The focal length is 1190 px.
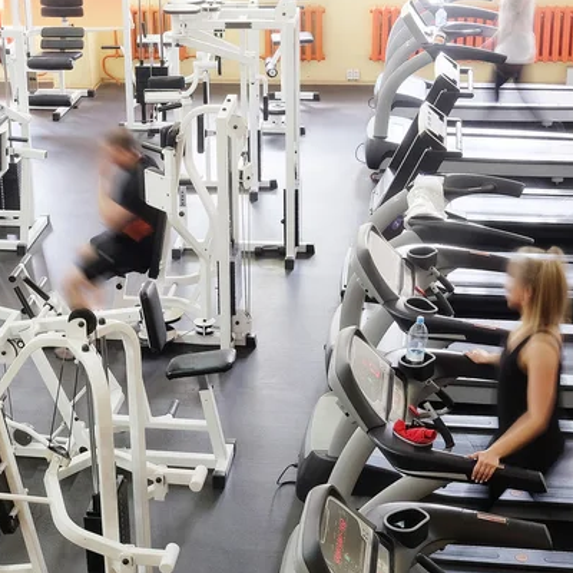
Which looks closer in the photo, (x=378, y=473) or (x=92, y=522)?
(x=92, y=522)

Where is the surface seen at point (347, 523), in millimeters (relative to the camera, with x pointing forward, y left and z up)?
(2951, -151, -586)

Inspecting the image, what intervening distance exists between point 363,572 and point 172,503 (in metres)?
2.00

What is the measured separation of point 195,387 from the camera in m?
5.75

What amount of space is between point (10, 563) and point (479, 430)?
188 cm

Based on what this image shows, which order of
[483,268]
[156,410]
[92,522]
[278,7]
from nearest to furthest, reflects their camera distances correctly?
[92,522], [483,268], [156,410], [278,7]

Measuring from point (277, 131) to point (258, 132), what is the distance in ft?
5.75

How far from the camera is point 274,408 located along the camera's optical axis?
5.51 metres

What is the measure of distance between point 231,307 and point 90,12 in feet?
21.8

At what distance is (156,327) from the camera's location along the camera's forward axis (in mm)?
4768

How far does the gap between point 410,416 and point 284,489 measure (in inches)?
56.2

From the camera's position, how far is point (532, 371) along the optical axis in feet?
12.4

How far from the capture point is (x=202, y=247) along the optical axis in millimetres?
6216

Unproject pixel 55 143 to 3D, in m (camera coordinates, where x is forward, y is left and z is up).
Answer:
(9.82, 1.90, 1.17)

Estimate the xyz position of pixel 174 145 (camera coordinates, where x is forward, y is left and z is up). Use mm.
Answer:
(5743, 541, 679)

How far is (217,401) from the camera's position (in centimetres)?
561

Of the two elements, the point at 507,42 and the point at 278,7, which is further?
the point at 507,42

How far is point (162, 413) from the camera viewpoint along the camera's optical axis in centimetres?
550

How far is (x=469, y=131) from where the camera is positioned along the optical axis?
8858mm

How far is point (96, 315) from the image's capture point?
3.74m

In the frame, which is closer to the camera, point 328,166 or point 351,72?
point 328,166

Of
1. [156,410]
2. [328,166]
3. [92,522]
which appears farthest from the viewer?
[328,166]

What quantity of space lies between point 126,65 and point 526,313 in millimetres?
6465
